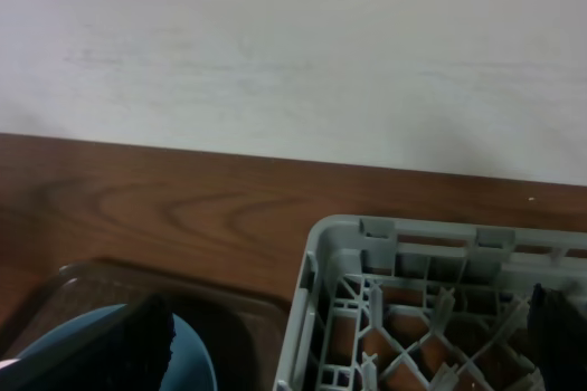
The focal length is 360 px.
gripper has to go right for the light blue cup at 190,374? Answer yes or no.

No.

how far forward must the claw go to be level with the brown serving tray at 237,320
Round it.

20 cm.

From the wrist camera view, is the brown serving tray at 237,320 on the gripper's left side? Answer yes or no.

Yes.

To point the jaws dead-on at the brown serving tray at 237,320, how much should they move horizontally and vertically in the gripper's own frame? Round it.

11 cm to the left, 20 cm down.

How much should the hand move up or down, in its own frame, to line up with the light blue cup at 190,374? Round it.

21 cm down.

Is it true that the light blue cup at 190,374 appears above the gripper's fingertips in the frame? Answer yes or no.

No.

